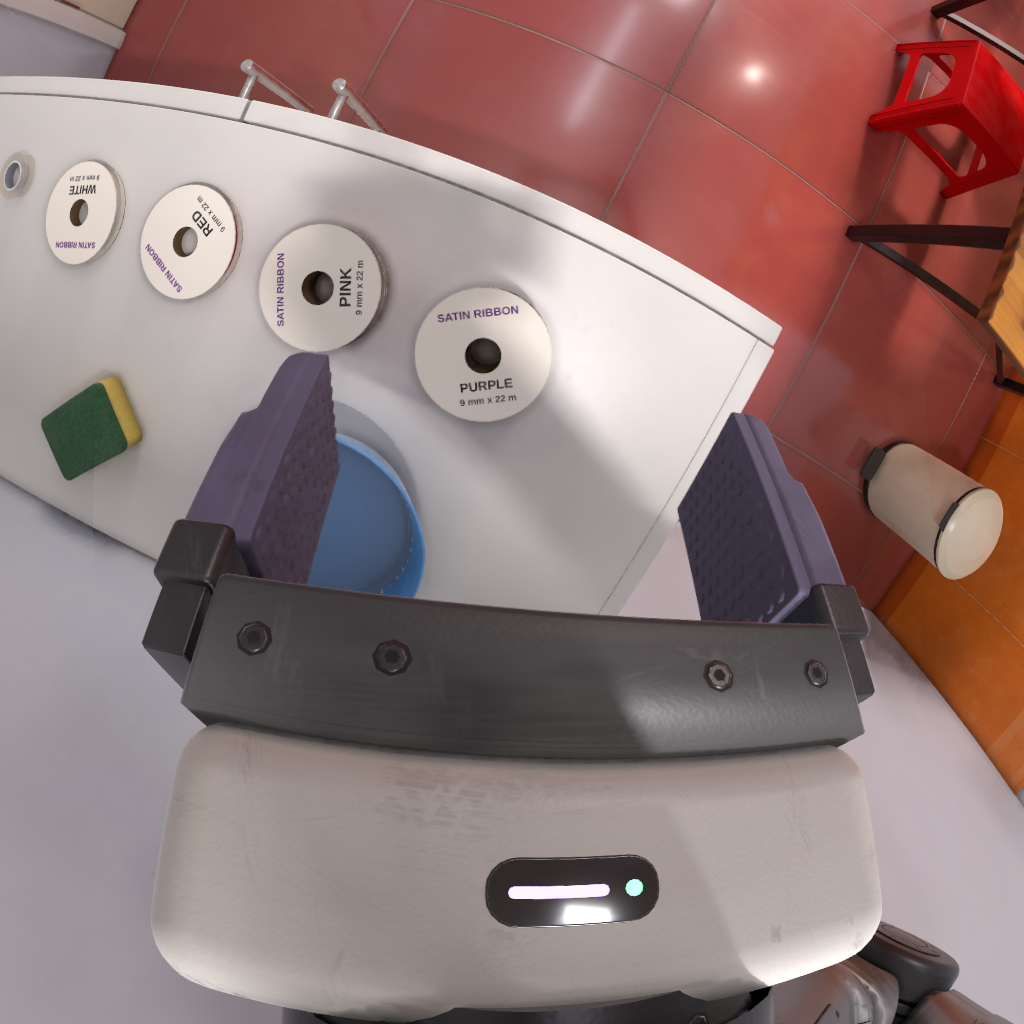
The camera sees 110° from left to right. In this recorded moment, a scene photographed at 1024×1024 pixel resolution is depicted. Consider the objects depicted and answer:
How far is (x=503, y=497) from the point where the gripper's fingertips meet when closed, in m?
0.292

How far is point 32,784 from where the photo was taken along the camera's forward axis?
0.214 metres

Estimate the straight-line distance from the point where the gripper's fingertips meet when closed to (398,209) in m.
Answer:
0.287

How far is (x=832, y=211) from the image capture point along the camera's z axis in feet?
3.227

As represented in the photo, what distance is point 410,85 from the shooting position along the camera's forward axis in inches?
34.42

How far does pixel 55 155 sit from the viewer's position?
0.270 meters

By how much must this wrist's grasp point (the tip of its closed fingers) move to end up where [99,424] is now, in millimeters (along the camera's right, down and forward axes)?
(-350, -55, 220)

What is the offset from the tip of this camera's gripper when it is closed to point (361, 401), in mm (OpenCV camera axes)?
(-117, -65, 256)

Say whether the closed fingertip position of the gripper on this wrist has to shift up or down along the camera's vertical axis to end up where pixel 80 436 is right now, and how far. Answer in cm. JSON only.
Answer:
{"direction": "up", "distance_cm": 4.7}

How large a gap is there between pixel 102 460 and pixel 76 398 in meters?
0.060

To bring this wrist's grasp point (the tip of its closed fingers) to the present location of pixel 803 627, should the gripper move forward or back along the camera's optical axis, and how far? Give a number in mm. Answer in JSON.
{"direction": "back", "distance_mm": 56}

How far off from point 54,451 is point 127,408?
93 mm

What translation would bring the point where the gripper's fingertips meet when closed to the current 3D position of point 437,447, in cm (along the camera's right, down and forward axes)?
(-6.0, -3.1, 27.3)

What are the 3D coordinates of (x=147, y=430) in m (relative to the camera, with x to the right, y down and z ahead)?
(-0.319, -0.071, 0.388)

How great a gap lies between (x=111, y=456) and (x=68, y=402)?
0.066 m

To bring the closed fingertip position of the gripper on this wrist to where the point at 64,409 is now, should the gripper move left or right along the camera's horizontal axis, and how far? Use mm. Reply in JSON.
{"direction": "left", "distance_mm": 392}

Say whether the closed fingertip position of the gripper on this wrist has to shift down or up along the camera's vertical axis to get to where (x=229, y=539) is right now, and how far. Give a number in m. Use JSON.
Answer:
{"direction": "down", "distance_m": 0.022}

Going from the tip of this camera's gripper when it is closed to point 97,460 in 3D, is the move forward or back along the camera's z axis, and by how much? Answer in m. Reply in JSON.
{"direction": "forward", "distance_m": 0.234}

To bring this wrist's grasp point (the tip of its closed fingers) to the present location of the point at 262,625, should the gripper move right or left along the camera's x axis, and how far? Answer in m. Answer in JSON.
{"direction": "left", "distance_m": 0.035}

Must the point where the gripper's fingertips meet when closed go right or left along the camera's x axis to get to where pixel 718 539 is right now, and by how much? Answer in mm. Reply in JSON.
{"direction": "right", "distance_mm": 46}
